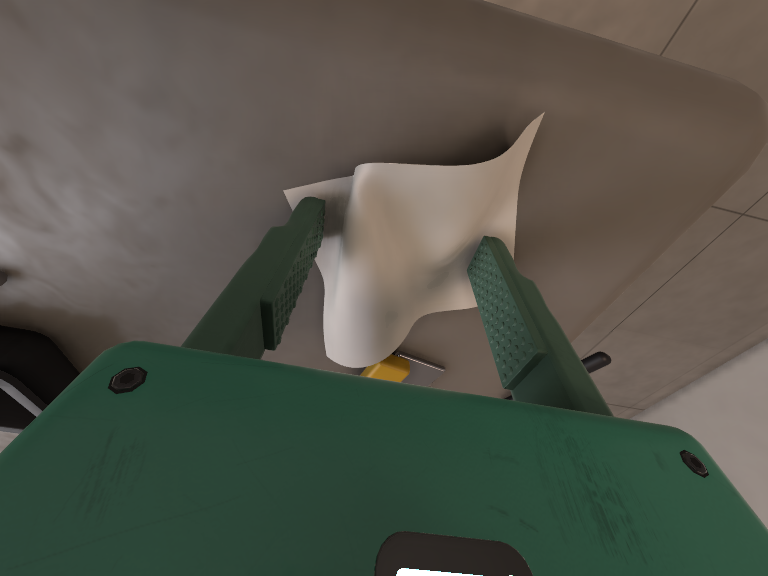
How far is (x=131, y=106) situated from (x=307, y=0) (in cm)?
7.9

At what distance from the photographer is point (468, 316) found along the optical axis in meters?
0.174

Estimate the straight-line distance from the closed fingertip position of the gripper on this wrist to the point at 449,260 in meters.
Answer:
0.029

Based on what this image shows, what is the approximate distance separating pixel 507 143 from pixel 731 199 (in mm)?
1258

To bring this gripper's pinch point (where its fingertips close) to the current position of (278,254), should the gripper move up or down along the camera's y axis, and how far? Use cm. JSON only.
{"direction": "down", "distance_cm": 1.7}

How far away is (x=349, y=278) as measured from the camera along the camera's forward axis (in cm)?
12.3

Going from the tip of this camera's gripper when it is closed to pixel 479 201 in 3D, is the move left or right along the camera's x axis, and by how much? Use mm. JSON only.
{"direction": "right", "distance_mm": 27}

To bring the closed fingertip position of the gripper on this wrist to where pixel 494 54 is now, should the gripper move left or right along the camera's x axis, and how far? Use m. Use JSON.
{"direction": "right", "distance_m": 0.029}

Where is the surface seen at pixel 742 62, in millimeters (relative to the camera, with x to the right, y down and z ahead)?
(827, -520, 649)

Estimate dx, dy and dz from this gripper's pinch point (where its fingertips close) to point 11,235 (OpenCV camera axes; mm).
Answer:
(-209, 0, 8)

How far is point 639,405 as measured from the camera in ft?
5.282

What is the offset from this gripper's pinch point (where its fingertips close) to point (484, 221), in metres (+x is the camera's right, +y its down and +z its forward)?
(0.038, -0.003, -0.013)

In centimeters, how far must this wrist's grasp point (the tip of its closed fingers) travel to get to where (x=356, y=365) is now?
7.5

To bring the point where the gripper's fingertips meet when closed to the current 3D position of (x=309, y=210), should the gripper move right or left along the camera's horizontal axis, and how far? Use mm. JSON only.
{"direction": "left", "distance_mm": 40}

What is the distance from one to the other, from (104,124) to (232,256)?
70 mm

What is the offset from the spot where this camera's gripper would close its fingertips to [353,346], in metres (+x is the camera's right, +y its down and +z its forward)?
(-0.025, 0.058, 0.003)

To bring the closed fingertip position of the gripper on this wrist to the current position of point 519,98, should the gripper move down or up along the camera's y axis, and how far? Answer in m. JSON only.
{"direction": "up", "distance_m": 0.041}

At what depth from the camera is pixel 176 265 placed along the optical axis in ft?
0.521

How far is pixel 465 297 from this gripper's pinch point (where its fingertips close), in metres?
0.054

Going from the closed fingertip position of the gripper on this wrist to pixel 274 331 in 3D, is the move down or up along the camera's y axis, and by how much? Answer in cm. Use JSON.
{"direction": "down", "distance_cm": 4.1}
